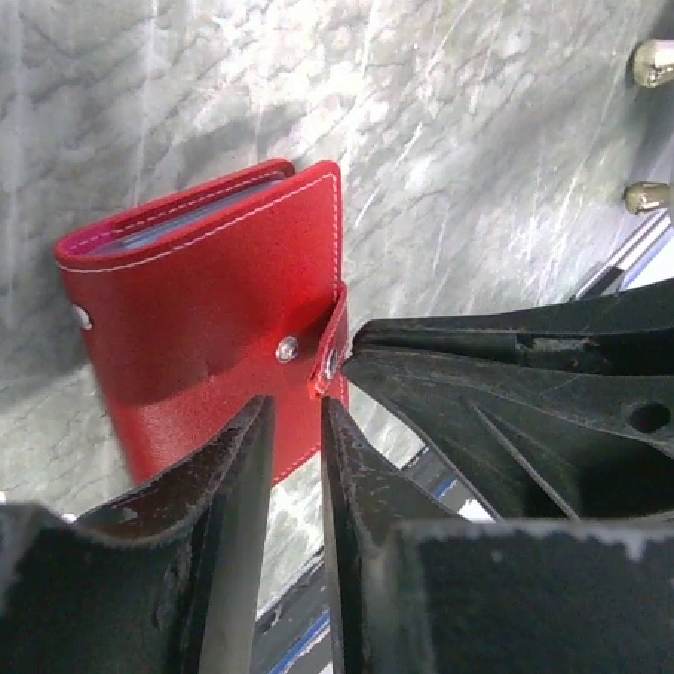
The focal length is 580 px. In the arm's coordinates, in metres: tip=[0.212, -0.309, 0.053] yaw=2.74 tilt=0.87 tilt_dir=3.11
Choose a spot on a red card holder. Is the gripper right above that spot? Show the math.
Red card holder: pixel (207, 290)
Where the gripper would land: (251, 367)
Offset right in the picture ≈ -0.012 m
Offset up in the picture ≈ 0.030 m
Picture right, in the arm's axes = (cos(yaw), sin(yaw)) = (cos(2.74), sin(2.74)) = (-0.920, 0.391)
Picture up, in the arm's axes = (-sin(yaw), cos(yaw)) = (-0.391, -0.920)
Move = offset right × picture right + offset up × picture up = -0.012 × (-0.920, 0.391) + 0.030 × (-0.391, -0.920) = (-0.001, -0.032) m
New position = tip + move = (0.212, -0.309) + (-0.001, -0.032) = (0.211, -0.341) m
Length of the move = √((-0.001)² + (-0.032)²) = 0.032 m
Lined up (within 0.02 m)? 0.032 ≥ 0.02, so no
